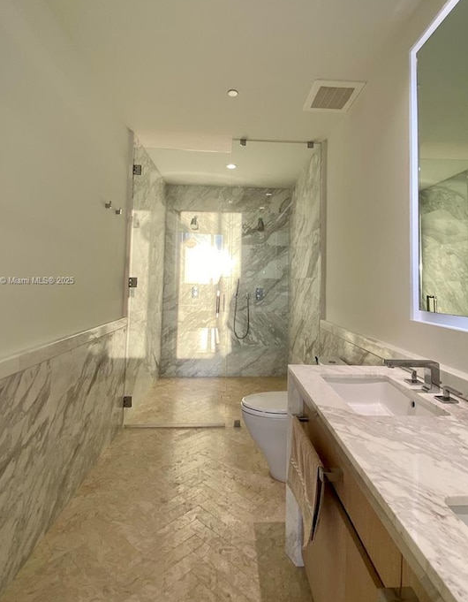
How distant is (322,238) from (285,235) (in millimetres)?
1050

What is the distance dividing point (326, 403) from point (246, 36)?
70.6 inches

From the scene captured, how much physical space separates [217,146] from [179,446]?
2600 mm

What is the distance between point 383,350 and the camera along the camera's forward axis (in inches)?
65.9

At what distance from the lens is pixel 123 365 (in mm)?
2793

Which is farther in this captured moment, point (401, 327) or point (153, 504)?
point (153, 504)

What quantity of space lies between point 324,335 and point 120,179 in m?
2.11

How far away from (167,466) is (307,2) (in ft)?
8.95

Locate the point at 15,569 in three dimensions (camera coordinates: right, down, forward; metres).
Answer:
(-0.90, 1.10, 1.44)

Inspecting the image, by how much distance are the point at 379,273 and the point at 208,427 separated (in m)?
1.96

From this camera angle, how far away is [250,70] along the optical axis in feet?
6.08

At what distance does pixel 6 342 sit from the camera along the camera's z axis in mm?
1325

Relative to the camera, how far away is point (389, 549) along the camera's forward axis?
67 cm

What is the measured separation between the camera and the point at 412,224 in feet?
4.84

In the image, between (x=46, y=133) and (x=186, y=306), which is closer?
(x=46, y=133)

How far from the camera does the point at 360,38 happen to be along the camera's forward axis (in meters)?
1.59

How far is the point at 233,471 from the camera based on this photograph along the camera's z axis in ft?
7.24

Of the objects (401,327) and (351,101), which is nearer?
(401,327)

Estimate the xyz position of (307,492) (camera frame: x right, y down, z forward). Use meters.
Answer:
(0.23, 0.60, 1.07)

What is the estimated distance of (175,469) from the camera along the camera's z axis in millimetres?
2227

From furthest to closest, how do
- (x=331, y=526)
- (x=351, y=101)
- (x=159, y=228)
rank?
(x=159, y=228) → (x=351, y=101) → (x=331, y=526)

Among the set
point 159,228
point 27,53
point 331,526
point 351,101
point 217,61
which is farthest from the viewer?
point 159,228

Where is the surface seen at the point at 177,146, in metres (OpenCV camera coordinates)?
(-0.53, -1.48, 3.02)
